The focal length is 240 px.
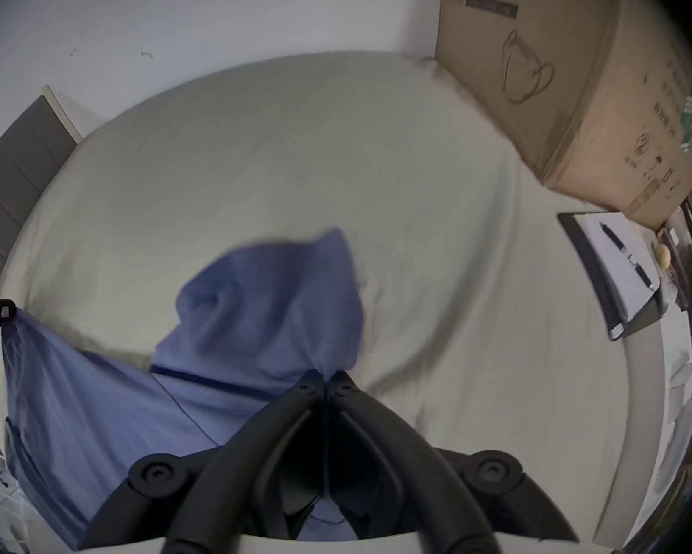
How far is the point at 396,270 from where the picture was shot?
185 millimetres

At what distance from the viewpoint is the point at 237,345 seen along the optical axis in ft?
0.477

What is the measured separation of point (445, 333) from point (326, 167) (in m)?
0.195

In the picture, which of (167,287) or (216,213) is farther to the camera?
(216,213)

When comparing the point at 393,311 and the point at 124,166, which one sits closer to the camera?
the point at 393,311

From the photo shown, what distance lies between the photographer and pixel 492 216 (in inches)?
8.25

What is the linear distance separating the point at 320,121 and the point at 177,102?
458 mm

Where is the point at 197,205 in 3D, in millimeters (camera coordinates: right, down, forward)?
(-158, -77, 219)

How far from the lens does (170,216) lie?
0.708 feet

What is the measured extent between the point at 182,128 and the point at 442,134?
16.93 inches

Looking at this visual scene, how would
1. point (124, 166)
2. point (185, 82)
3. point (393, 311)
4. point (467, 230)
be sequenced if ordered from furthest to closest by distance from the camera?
point (185, 82)
point (124, 166)
point (467, 230)
point (393, 311)

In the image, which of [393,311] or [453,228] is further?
[453,228]

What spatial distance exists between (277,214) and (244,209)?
0.116ft

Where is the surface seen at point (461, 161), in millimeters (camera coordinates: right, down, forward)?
(140, -134, 246)

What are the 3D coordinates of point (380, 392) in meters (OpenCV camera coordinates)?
(0.024, 0.076, 0.148)

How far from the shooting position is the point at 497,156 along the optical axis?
258mm

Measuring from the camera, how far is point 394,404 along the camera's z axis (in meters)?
0.143

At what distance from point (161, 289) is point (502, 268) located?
1.004 feet

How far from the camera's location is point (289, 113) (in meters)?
0.297

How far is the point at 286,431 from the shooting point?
0.063 m

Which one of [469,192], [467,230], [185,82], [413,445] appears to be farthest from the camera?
[185,82]

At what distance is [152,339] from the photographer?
0.158 m

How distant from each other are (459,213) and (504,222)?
5.2 centimetres
